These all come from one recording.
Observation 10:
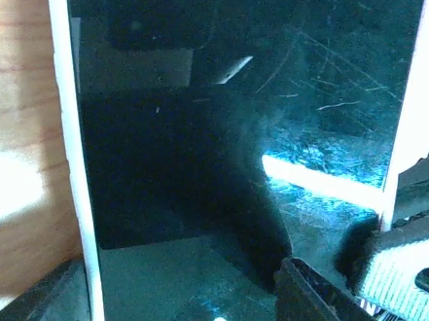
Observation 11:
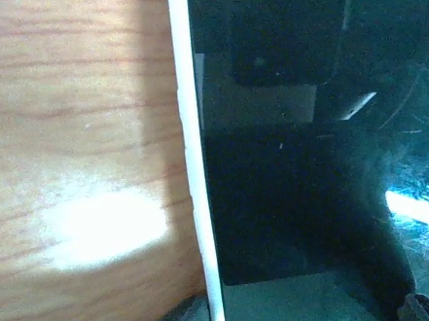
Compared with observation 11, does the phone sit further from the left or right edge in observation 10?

right

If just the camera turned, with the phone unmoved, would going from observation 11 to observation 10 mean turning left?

no

